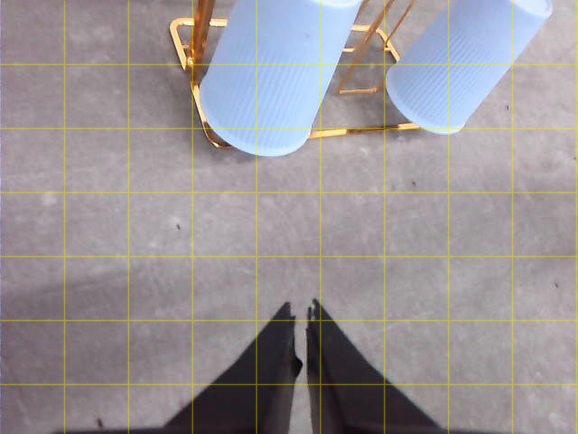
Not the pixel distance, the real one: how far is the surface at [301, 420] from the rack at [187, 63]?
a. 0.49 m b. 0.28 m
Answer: b. 0.28 m
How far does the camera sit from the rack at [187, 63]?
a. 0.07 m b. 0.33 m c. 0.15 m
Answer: b. 0.33 m
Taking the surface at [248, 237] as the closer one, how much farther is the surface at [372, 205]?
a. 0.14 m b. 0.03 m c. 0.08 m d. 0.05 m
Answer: d. 0.05 m
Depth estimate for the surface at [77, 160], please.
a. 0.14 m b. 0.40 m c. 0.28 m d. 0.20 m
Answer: c. 0.28 m
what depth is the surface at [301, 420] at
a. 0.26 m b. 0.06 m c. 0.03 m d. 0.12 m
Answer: a. 0.26 m
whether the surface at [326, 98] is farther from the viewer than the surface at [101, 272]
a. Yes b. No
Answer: a. Yes
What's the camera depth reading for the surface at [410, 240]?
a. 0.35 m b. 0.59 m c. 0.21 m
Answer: a. 0.35 m
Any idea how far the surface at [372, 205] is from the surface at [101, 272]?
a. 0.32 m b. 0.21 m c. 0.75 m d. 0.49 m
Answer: b. 0.21 m
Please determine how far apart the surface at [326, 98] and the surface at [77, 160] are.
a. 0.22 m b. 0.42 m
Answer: a. 0.22 m
